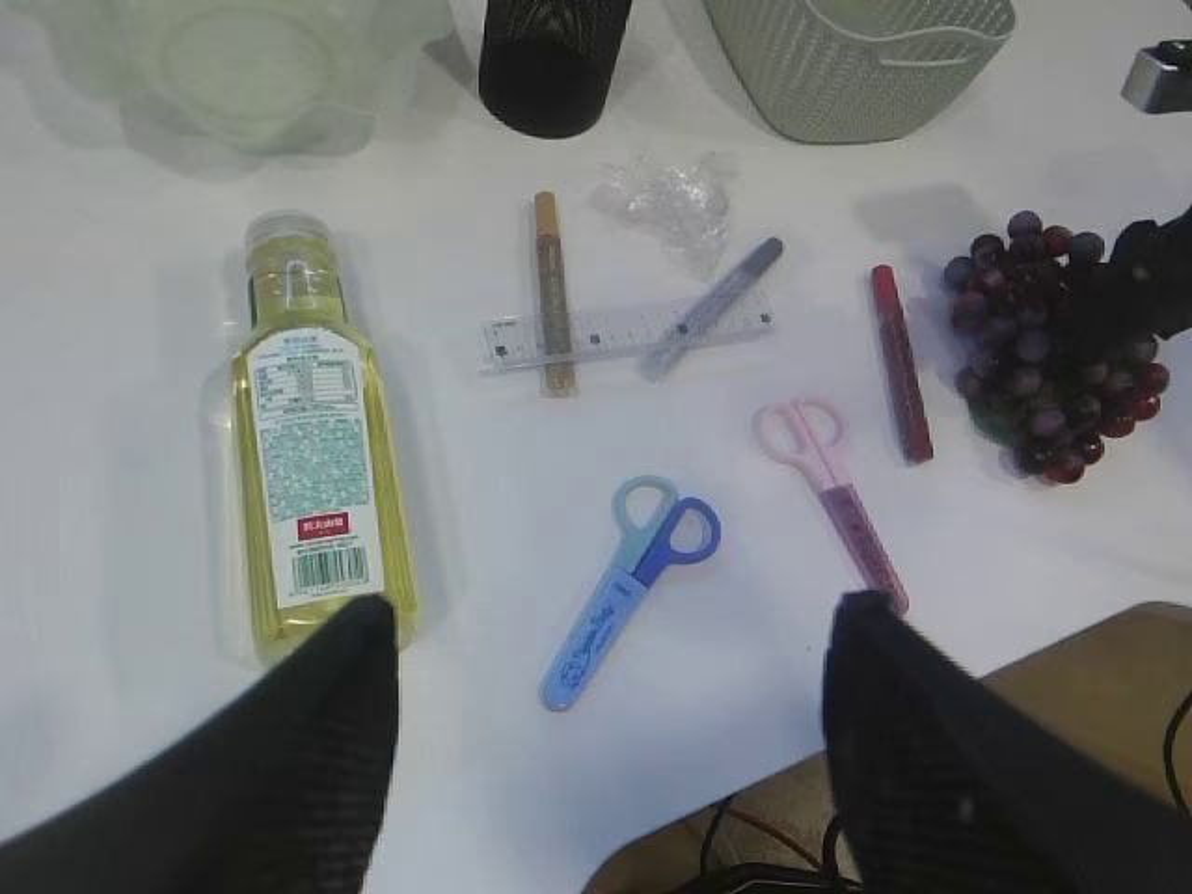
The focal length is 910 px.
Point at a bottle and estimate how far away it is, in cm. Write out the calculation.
Position in the image: (325, 522)
Edges: (237, 442), (388, 422)
Span in the image = sqrt((388 - 237)^2 + (442 - 422)^2) = 152 px
Physical span ≈ 5.8 cm
Distance = focal length * physical span / span in the image = 910 * 5.8 / 152 = 34.7 cm
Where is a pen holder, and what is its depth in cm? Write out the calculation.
Position in the image: (548, 54)
Edges: (479, 68), (613, 68)
Span in the image = 613 - 479 = 134 px
Physical span ≈ 7.9 cm
Distance = focal length * physical span / span in the image = 910 * 7.9 / 134 = 53.6 cm
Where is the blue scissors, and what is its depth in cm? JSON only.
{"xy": [647, 554], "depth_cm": 42.5}
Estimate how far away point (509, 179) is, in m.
0.530
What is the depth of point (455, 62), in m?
0.568
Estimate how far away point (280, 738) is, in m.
0.084
